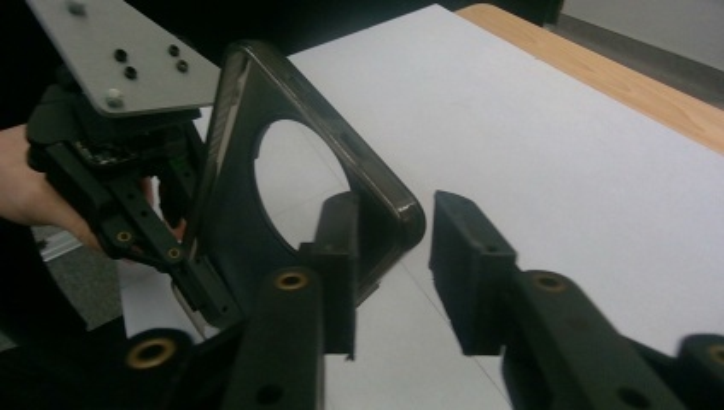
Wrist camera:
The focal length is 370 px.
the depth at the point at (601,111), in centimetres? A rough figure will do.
Roughly 38cm.
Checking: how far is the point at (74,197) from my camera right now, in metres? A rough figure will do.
Roughly 0.17m.
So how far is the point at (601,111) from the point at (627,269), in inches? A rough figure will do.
Around 7in, point to point.
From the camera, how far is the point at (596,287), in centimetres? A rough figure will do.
I'd estimate 26cm.
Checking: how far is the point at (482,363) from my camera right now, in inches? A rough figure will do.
Somewhere near 9in.
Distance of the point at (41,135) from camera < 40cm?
yes
